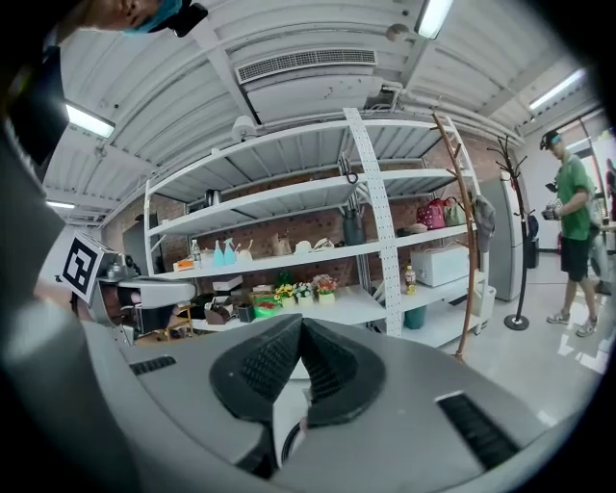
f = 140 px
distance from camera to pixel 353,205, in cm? Approx. 134.7 cm.
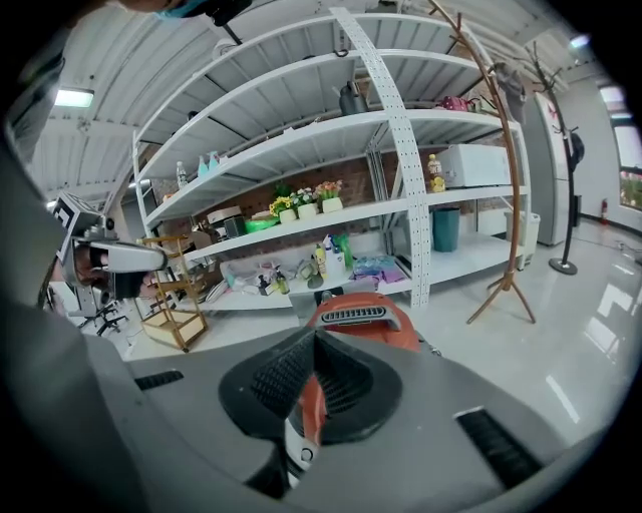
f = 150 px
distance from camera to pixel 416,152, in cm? Approx. 54.3 cm.
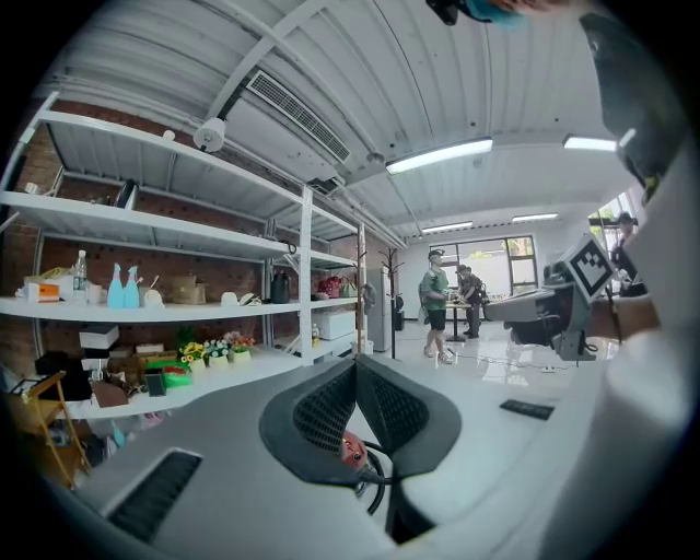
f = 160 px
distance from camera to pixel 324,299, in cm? Approx. 151.7 cm.
